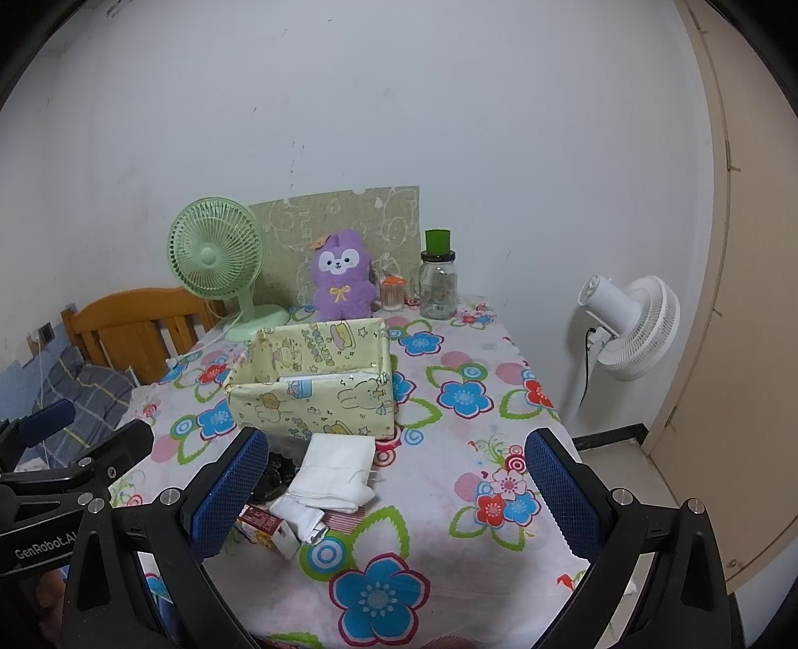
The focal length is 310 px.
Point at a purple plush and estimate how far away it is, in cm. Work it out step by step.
Location: (344, 294)
Opposite edges: (311, 277), (369, 272)
Size in the image = √((369 - 311)² + (277 - 272)²) = 58 px
True size ≈ 13.0 cm
Depth = focal length · true size / size in the image = 310 · 13.0 / 58 = 69.5 cm
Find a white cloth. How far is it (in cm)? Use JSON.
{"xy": [330, 479], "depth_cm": 25.9}
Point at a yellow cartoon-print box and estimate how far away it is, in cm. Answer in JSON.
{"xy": [317, 377], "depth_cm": 32.5}
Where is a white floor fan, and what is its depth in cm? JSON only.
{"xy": [638, 316], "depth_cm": 57.4}
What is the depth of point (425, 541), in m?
0.244
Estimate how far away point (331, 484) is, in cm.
25.4
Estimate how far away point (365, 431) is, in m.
0.349
